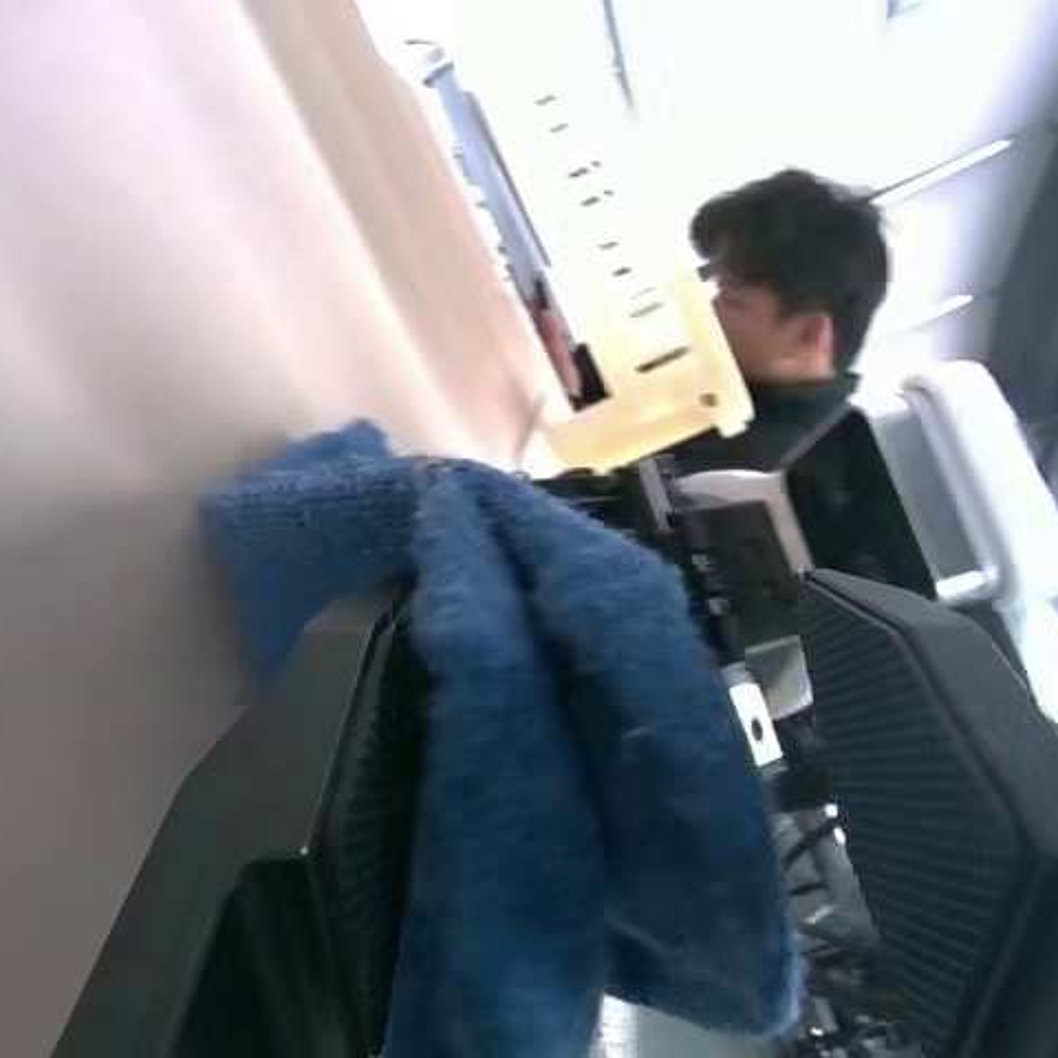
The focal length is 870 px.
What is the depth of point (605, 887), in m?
0.093
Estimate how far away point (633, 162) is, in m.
0.308
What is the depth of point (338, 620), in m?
0.083
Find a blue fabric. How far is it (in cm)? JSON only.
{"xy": [594, 858], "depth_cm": 9.2}
